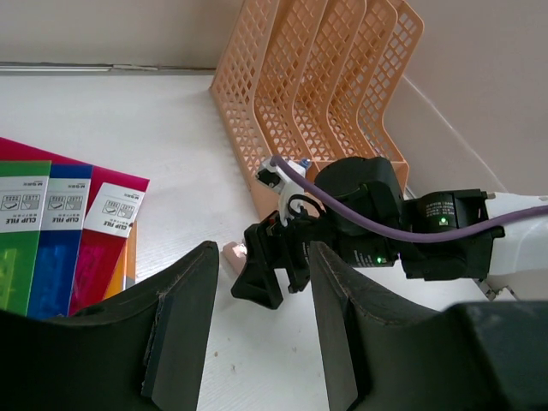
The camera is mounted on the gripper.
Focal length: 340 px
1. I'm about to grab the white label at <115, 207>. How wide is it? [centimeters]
5.2 cm
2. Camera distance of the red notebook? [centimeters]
38.3 cm
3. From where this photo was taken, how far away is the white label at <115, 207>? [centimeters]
41.3 cm
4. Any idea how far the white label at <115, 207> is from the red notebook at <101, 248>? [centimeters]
5.6 cm
